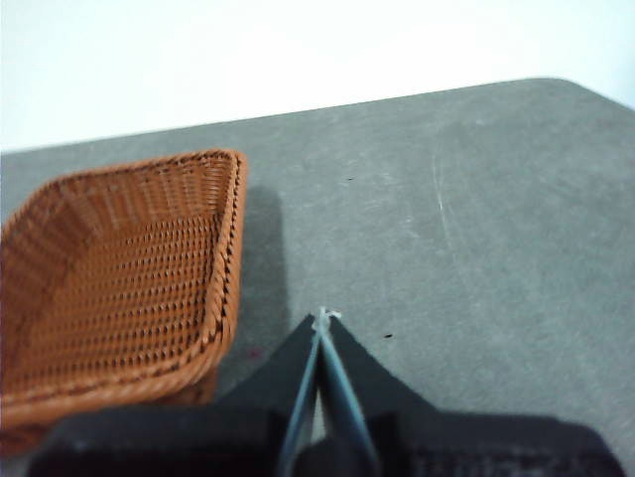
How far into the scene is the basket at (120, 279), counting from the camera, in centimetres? 36.7cm from the camera.
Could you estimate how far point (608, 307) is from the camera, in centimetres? Approximately 29.3cm.
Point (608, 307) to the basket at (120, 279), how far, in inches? I get 14.2in.
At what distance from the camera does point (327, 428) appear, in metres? Looks like 0.114m.
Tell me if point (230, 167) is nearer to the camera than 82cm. yes
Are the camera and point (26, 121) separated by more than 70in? no
